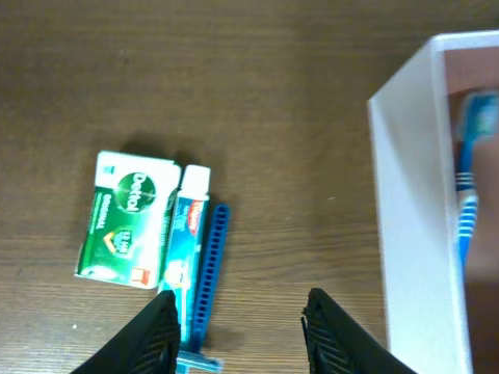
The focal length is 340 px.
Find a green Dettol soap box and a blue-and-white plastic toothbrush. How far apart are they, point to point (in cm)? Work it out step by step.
Green Dettol soap box: at (136, 181), depth ≈ 22.7 cm
Blue-and-white plastic toothbrush: at (483, 103), depth ≈ 23.9 cm
Difference across the image ≈ 25.0 cm
Depth difference = 23.9 - 22.7 = 1.2 cm
Straight-line distance = sqrt(difference across the image^2 + depth difference^2) = sqrt(25.0^2 + 1.2^2) = 25.0 cm
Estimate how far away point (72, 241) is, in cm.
25.6
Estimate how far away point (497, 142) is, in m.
0.250
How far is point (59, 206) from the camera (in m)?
0.259
